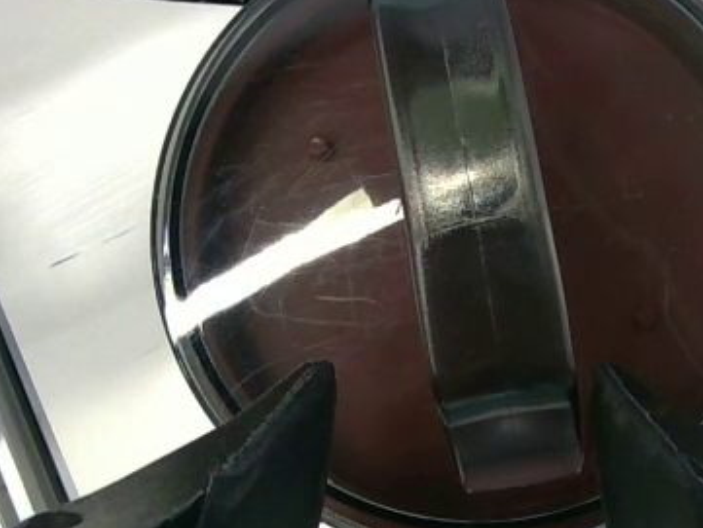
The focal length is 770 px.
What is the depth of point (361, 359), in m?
0.149
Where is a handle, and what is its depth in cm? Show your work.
Position in the image: (476, 228)
Opposite edges: (409, 238), (548, 212)
Size in pixels = √((548 - 409)² + (238 - 212)²) = 141 px
Actual size ≈ 2.3 cm
Depth = focal length · actual size / size in pixels = 770 · 2.3 / 141 = 12.6 cm
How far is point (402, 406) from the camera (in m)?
0.148
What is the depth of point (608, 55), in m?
0.157
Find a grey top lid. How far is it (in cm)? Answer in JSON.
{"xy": [674, 189], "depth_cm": 15.3}
